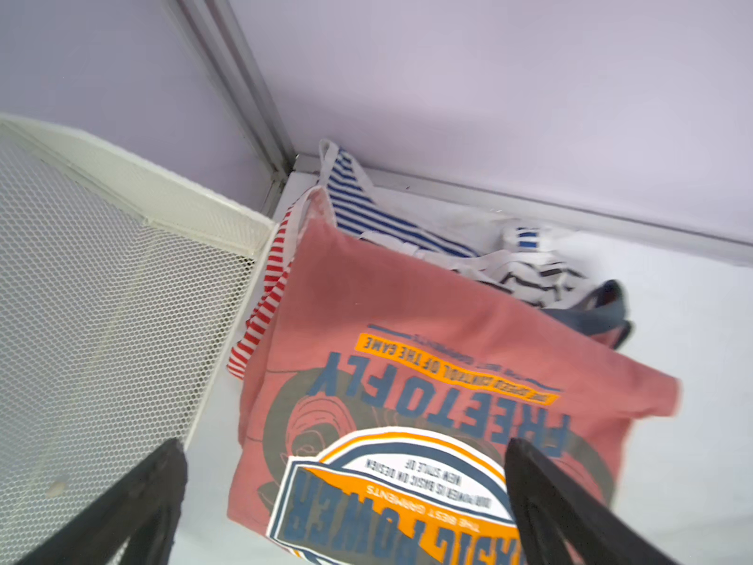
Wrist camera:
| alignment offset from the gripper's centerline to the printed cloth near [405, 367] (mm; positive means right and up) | +31, -40 |
